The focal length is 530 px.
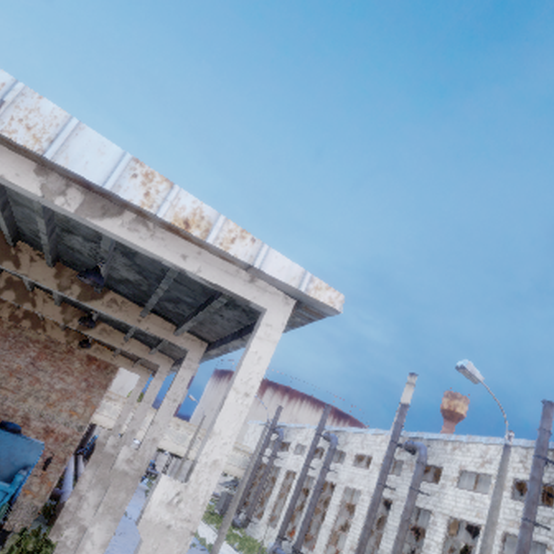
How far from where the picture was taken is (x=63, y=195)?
8.17 metres

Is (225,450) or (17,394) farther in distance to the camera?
(17,394)

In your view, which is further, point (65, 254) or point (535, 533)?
point (535, 533)

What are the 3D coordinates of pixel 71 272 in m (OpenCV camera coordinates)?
(-5.06, -0.15, 14.77)

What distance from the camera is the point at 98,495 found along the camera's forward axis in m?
19.4

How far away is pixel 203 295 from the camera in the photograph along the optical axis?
37.9ft

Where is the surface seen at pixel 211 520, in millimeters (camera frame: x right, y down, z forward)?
(-5670, 23638, 54845)

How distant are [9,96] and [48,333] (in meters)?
20.4

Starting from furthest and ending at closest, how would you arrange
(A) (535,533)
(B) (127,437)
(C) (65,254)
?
(A) (535,533), (B) (127,437), (C) (65,254)

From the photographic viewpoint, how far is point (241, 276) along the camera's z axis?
871 cm

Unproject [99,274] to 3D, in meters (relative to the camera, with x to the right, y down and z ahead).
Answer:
(-3.42, -0.08, 11.48)

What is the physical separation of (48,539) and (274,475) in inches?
1499

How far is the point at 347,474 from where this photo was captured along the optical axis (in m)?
42.2

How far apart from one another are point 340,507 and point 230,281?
37306mm

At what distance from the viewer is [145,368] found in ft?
90.0

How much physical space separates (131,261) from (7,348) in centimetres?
1766

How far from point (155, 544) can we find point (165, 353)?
13563mm

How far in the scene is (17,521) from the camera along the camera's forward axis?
83.4 ft

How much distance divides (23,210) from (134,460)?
6.59 m

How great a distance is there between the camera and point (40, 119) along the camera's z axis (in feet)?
25.9

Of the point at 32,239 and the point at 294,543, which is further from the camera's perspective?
the point at 294,543

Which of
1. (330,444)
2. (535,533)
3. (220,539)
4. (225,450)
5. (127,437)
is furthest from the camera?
(330,444)

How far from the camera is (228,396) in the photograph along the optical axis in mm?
8257
